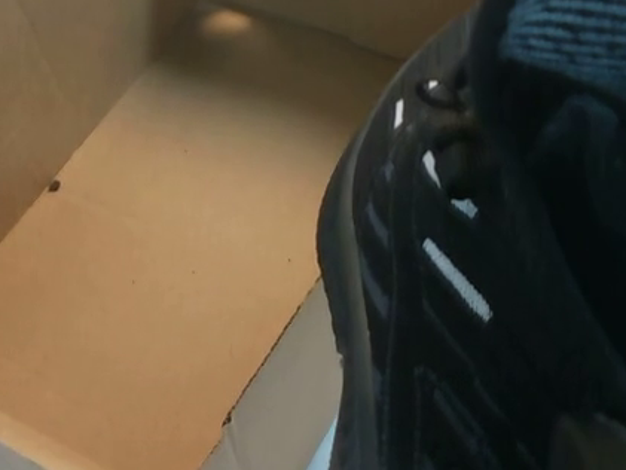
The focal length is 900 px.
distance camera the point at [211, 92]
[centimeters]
52.4 cm
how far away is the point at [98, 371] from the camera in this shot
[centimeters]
42.5 cm
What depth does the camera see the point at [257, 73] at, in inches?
20.8 in
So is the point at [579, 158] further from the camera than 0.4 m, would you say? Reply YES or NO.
NO
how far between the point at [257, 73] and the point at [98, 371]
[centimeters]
20.2 cm
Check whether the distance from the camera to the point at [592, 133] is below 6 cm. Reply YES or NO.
NO
